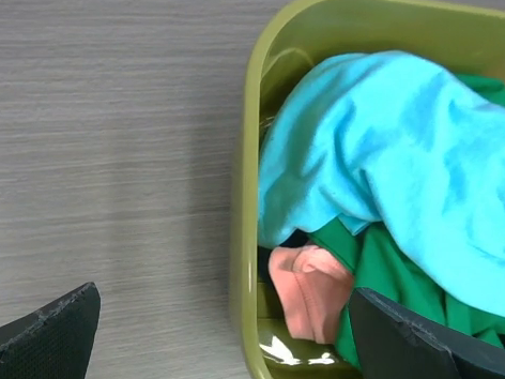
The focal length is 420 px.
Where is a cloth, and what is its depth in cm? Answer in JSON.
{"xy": [380, 138], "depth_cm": 27.8}
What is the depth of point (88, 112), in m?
0.38
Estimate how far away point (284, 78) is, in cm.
32.5
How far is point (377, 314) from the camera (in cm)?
12.6
